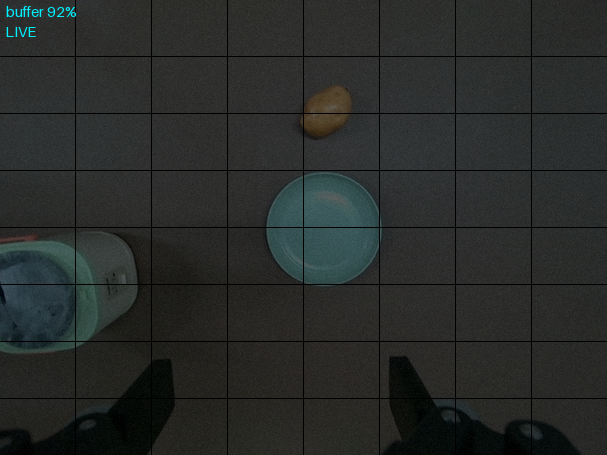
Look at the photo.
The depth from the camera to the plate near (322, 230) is 647 millimetres.
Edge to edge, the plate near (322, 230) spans 200 millimetres.
